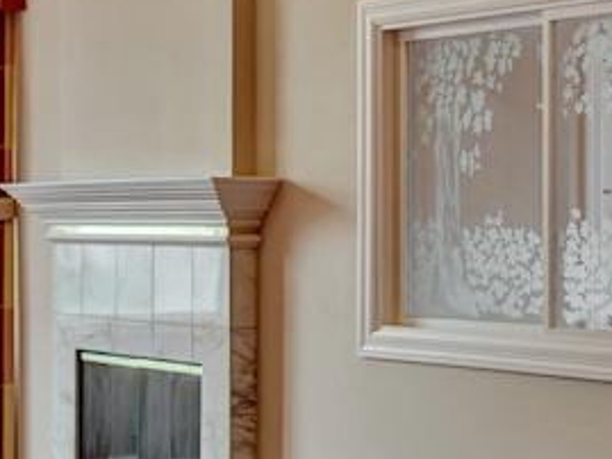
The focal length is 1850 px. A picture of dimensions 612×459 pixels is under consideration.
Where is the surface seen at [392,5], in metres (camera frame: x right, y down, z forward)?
(0.25, -0.66, 5.48)

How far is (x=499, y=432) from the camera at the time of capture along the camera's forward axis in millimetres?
5100

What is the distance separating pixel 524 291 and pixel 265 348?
1.21m

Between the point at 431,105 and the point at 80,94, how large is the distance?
5.99ft

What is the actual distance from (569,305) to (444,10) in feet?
3.13

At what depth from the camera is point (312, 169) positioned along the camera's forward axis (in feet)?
19.2

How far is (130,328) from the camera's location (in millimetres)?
6602

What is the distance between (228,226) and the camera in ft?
19.7

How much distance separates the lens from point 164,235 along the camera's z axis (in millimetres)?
6331

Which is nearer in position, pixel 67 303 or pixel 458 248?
pixel 458 248

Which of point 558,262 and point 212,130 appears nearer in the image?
point 558,262

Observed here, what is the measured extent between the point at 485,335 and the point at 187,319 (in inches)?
54.7

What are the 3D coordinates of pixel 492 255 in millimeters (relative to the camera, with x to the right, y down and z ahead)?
(527, 74, 5238)

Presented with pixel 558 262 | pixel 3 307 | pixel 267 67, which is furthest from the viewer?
pixel 3 307

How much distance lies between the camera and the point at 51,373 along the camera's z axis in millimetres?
7279

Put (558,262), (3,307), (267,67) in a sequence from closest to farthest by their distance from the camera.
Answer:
(558,262)
(267,67)
(3,307)

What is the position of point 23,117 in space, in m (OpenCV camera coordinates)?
(-1.14, -0.46, 7.55)

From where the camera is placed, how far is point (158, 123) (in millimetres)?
6425

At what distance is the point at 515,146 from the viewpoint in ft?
16.9

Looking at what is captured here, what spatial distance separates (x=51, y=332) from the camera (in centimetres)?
728

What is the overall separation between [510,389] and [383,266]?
68 cm

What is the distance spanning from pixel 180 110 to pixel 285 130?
0.49m

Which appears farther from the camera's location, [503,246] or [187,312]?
[187,312]
